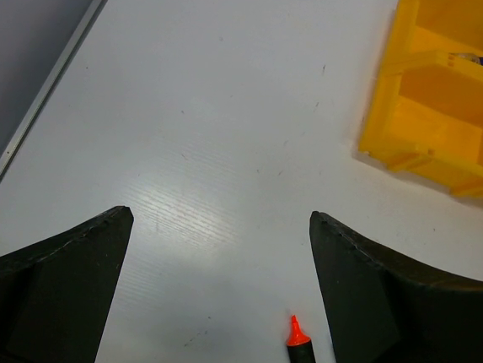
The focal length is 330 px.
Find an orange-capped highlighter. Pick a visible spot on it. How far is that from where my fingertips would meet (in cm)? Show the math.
Where the fingertips would meet: pixel (218, 216), depth ≈ 14.9 cm
Orange-capped highlighter: pixel (300, 344), depth ≈ 34.7 cm
Ahead = object depth − fingertip depth = 34.7 − 14.9 = 19.8 cm
Right of the fingertips ≈ 7.8 cm
Down from the fingertips ≈ 15.7 cm
Total distance = √(ahead² + right² + down²) = √(19.8² + 7.8² + 15.7²) = 26.4 cm
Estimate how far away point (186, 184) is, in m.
0.39
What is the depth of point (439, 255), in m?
0.40
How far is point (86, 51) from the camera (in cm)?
40.7
